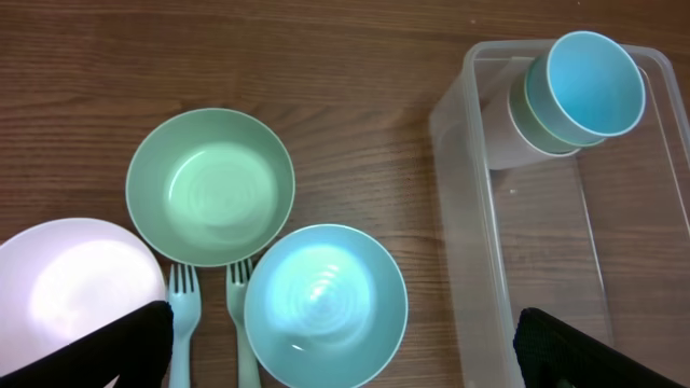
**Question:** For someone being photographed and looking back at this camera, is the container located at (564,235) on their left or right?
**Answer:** Left

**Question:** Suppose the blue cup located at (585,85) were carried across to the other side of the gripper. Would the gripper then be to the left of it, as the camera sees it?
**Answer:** No

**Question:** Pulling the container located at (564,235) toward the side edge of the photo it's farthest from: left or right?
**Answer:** Left

